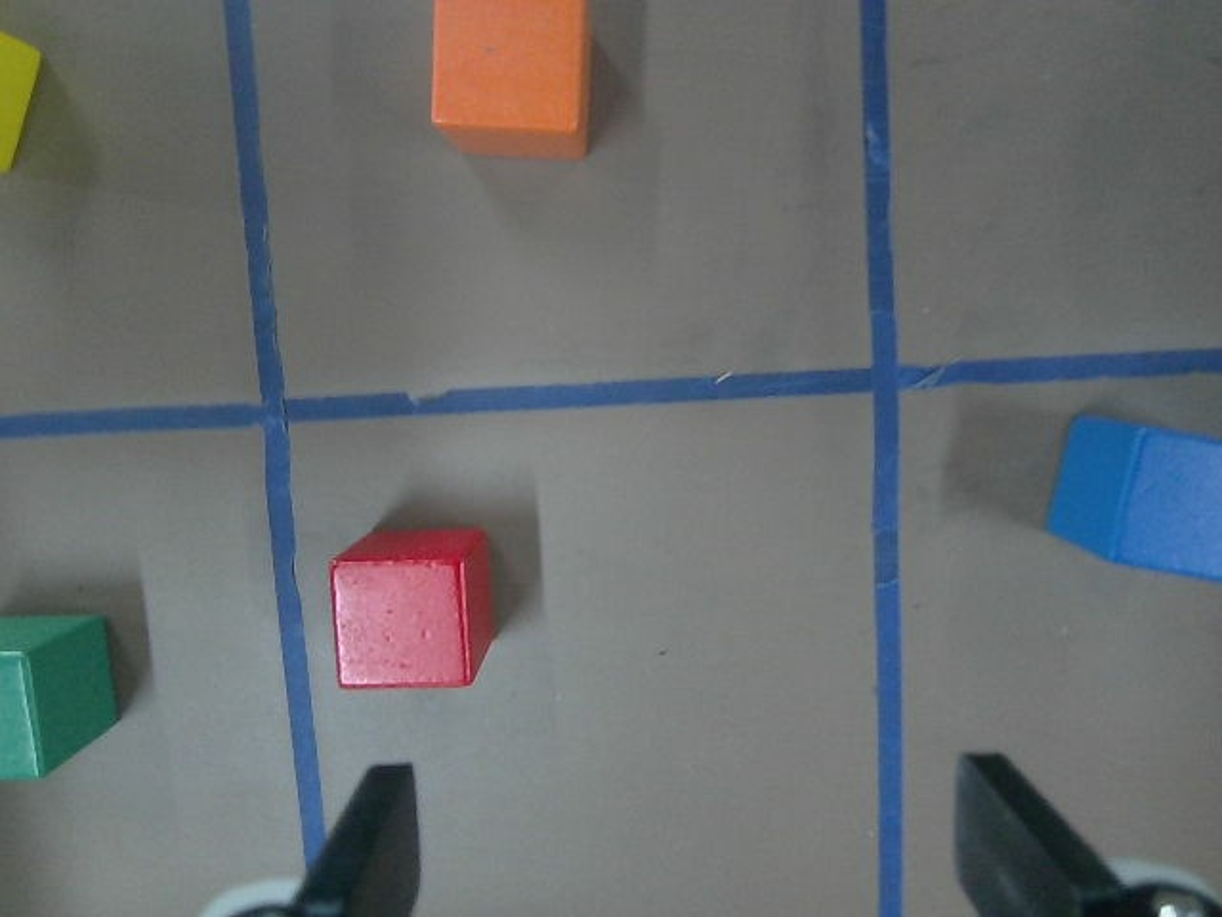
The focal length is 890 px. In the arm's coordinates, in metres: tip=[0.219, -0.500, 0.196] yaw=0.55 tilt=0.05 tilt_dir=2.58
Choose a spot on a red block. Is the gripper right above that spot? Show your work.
Red block: pixel (409, 591)
Going straight down, the gripper lands at: (655, 564)
Gap right in the picture ≈ -0.089 m
Gap up in the picture ≈ 0.001 m
Picture right, in the arm's axes = (cos(yaw), sin(yaw)) = (cos(0.55), sin(0.55)) = (0.853, 0.523)
Picture up, in the arm's axes = (-sin(yaw), cos(yaw)) = (-0.523, 0.853)
Move = gap right × picture right + gap up × picture up = -0.089 × (0.853, 0.523) + 0.001 × (-0.523, 0.853) = (-0.076, -0.046) m
Goal = tip + move = (0.219, -0.500) + (-0.076, -0.046) = (0.143, -0.546) m
Distance to move = √((-0.076)² + (-0.046)²) = 0.089 m
Lined up (within 0.02 m)? 0.089 ≥ 0.02, so no
